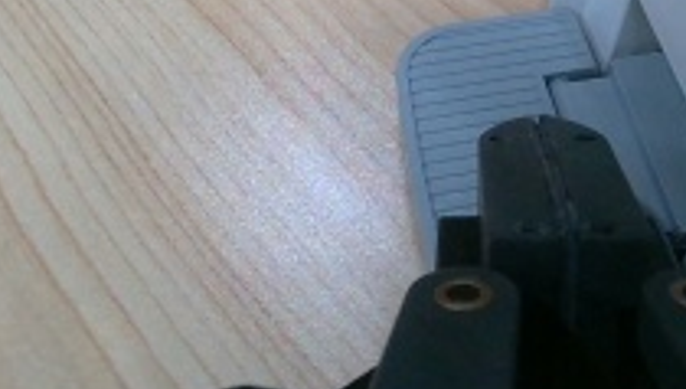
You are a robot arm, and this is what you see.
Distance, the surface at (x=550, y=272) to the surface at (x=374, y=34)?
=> Approximately 9.1 cm.
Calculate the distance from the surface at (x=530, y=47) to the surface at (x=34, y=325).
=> Approximately 9.2 cm.
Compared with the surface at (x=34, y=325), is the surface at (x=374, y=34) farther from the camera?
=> Yes.
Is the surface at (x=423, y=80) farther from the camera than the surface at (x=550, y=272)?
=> Yes.
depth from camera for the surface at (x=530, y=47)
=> Approximately 12.1 cm.
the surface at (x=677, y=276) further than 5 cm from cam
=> Yes.
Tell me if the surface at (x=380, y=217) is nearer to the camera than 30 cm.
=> Yes.
